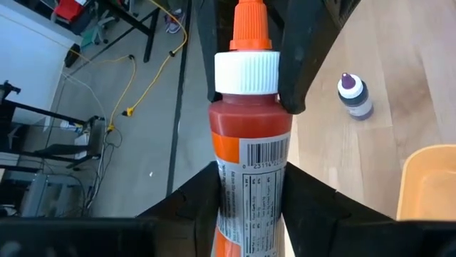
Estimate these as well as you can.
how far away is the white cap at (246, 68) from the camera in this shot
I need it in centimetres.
Around 8.4 centimetres
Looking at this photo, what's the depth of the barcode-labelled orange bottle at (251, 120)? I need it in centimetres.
Around 8.3 centimetres
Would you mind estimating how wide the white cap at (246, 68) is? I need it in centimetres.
Around 1.5 centimetres
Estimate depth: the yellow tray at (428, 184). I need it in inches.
Around 11.2 inches
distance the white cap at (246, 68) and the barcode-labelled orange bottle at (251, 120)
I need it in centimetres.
Around 1.9 centimetres
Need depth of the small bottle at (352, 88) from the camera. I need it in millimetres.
Around 288 millimetres
